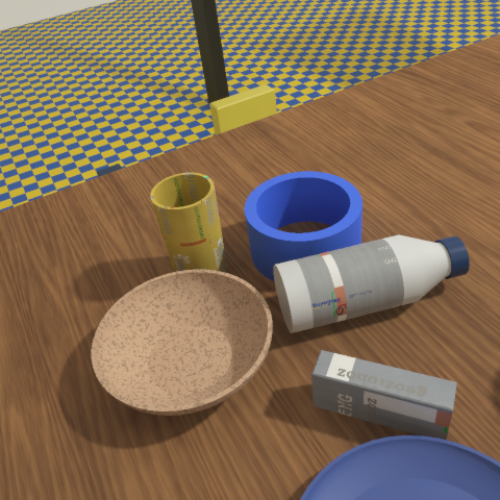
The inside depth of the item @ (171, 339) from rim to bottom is 2.9 cm.
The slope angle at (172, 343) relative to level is 0 deg.
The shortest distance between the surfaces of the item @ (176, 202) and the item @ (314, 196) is 2.1 cm.
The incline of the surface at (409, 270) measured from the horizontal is 48 deg.
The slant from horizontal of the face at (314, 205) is 90 deg.
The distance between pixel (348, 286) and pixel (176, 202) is 15.8 cm.
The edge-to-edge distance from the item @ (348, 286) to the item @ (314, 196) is 0.3 cm.
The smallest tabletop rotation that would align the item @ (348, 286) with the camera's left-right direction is 13 deg.
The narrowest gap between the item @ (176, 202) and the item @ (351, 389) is 12.9 cm.
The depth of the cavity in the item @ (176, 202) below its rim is 7.8 cm.
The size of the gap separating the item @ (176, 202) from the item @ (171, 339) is 1.1 cm.
